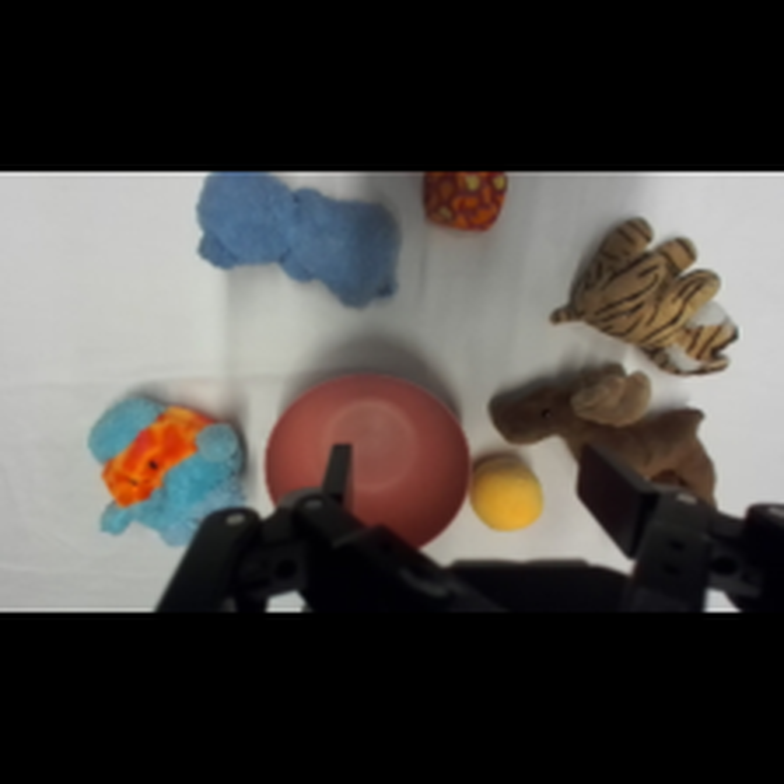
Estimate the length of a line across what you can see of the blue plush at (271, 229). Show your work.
True size ≈ 13.9 cm
Opposite edges: (201, 210), (393, 264)
Size in the image = √((393 - 201)² + (264 - 210)²) = 199 px
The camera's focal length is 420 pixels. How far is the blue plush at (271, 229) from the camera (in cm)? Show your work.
Distance from the camera = focal length × true size / size in the image = 420 × 13.9 / 199 = 29.3 cm
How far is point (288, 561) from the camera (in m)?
0.103
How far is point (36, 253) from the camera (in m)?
0.363
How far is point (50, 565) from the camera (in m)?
0.452
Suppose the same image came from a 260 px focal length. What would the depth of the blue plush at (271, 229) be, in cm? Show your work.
Distance from the camera = focal length × true size / size in the image = 260 × 13.9 / 199 = 18.2 cm
